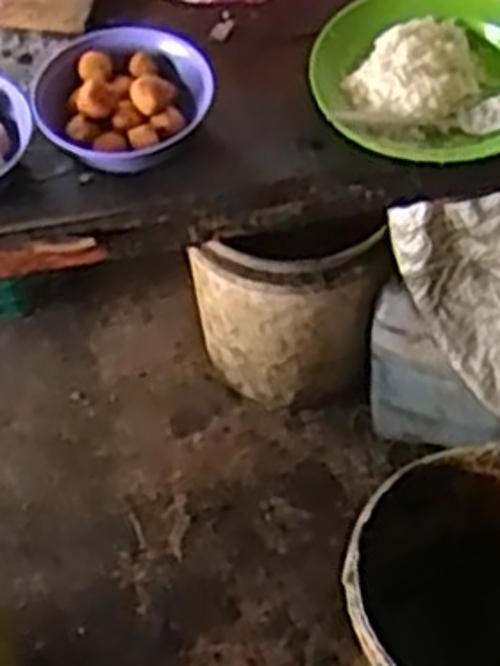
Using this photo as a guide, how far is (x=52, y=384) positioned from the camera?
1.747 metres

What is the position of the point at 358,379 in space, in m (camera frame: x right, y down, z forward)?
(0.154, 0.067, 1.618)

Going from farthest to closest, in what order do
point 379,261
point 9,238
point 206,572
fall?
point 206,572 → point 379,261 → point 9,238

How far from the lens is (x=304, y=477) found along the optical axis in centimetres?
164.5

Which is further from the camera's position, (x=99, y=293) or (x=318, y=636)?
(x=99, y=293)

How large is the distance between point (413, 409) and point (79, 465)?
498 mm

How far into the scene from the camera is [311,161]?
3.192 feet

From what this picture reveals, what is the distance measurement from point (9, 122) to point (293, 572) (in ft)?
2.723

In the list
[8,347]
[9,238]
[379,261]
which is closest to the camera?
[9,238]

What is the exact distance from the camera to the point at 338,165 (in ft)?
3.235

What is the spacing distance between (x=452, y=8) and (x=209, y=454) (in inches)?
32.80

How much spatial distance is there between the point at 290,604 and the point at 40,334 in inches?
23.62

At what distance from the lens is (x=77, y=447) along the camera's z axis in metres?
1.690

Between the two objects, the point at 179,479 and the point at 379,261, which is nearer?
the point at 379,261

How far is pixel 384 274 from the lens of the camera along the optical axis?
1.430m

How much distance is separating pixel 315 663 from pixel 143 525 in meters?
0.323

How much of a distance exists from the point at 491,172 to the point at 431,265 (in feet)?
1.323

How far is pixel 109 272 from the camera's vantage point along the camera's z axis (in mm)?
1887

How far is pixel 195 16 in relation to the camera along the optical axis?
3.539 feet

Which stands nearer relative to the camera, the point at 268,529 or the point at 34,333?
the point at 268,529

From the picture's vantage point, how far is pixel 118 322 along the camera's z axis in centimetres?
181.9

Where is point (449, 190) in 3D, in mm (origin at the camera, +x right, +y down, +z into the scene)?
(173, -124, 999)

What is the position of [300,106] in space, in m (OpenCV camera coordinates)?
(0.044, -0.195, 1.000)
